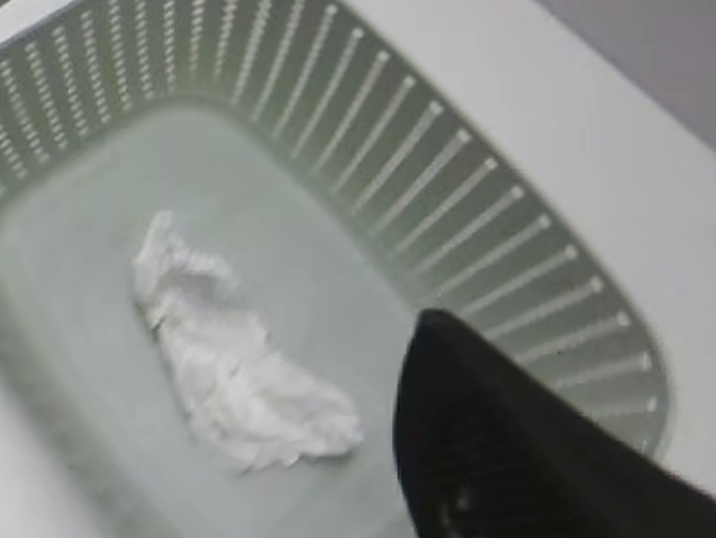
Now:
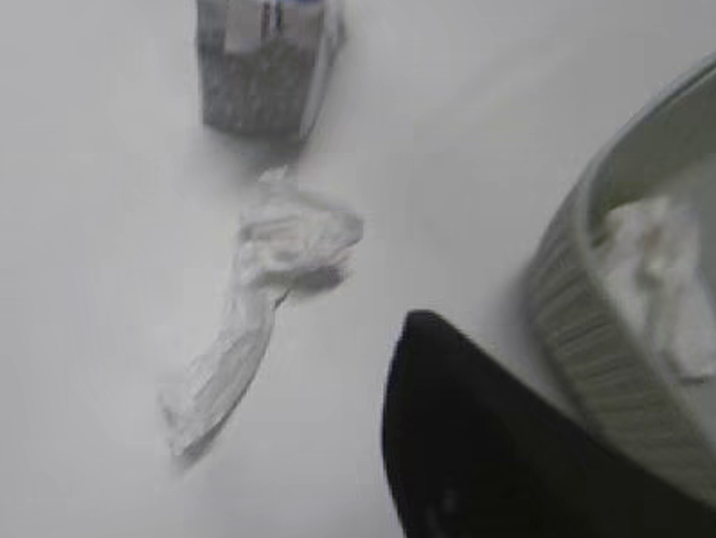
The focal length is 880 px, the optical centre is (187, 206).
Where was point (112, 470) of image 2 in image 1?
out of view
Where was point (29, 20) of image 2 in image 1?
out of view
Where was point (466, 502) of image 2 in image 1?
on the gripper
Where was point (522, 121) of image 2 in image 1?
out of view
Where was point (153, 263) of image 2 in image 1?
out of view
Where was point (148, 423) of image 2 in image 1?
out of view
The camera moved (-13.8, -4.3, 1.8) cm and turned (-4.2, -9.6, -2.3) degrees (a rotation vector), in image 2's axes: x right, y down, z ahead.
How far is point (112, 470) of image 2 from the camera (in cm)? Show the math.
Match in image 1: out of view, so can't triangulate
Estimated depth ≈ 29.5 cm
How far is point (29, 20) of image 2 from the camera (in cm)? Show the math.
Match in image 1: out of view, so can't triangulate
Estimated depth ≈ 35.4 cm
